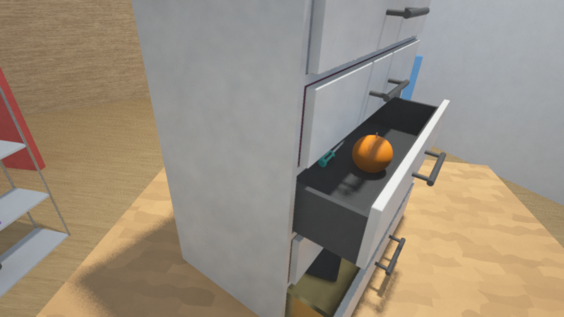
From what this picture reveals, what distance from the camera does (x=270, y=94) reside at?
320mm

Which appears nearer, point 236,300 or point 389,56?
point 389,56

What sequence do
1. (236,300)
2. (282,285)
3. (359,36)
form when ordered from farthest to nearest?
(236,300)
(282,285)
(359,36)

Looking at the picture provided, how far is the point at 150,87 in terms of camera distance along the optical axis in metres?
0.455

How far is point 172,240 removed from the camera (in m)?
0.713

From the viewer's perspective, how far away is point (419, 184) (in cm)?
96.5

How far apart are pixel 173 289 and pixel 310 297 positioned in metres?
0.284

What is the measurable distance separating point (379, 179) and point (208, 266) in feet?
1.282

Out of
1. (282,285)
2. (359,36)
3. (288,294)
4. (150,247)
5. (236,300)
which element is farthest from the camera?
(150,247)

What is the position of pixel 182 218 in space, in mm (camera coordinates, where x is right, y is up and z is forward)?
(-202, -122, 583)

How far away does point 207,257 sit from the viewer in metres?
0.590

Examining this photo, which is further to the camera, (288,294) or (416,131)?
(416,131)

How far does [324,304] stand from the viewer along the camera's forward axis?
22.58 inches

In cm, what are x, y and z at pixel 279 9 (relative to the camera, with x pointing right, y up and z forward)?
(-0.3, 14.1, 27.3)

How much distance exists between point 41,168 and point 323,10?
2.813m

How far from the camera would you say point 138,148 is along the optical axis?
263.9 centimetres

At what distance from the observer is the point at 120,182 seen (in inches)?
86.22

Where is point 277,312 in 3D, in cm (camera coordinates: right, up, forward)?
(-0.7, -27.5, 51.3)

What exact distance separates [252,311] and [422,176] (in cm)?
40.6

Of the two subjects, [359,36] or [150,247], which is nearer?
[359,36]

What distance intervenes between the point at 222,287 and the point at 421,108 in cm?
60.5

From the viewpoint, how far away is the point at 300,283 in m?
0.610

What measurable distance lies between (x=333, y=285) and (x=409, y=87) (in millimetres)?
1896
